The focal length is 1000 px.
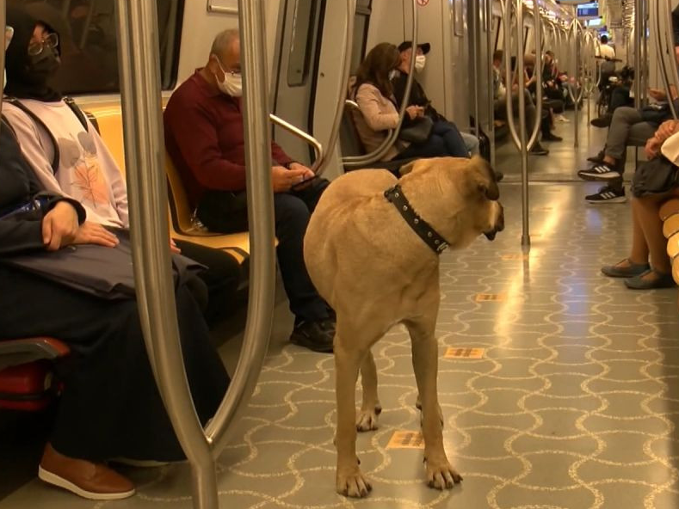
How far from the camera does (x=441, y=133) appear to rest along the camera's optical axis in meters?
8.79

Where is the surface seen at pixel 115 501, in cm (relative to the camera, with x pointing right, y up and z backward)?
(-64, -71, -291)

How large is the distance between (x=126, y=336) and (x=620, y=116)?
6.50m

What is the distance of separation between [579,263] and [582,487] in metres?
3.31

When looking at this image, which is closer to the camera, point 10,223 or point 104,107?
point 10,223

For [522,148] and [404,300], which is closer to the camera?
[404,300]

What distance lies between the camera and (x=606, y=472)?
2877 mm

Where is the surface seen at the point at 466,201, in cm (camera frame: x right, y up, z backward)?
(35, 15, -275)

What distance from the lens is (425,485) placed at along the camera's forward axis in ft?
9.45

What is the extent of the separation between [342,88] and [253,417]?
2.02 m

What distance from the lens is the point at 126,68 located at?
1.37 meters

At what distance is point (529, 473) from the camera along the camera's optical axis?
291 cm

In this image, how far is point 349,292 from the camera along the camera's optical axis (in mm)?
2810

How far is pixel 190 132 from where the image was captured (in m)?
4.56

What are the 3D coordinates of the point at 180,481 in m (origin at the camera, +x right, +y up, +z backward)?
(-0.47, -0.67, -3.02)

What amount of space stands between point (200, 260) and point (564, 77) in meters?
13.1

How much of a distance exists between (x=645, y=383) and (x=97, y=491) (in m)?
1.98

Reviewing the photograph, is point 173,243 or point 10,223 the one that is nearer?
point 10,223

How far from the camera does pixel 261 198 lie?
1.56 meters

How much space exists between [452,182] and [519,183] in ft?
24.9

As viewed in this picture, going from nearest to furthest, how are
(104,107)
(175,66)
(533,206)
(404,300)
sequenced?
(404,300), (104,107), (175,66), (533,206)

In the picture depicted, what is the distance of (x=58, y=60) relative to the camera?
3.48 m

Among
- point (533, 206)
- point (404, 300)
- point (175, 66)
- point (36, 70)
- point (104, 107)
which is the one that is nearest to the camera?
point (404, 300)
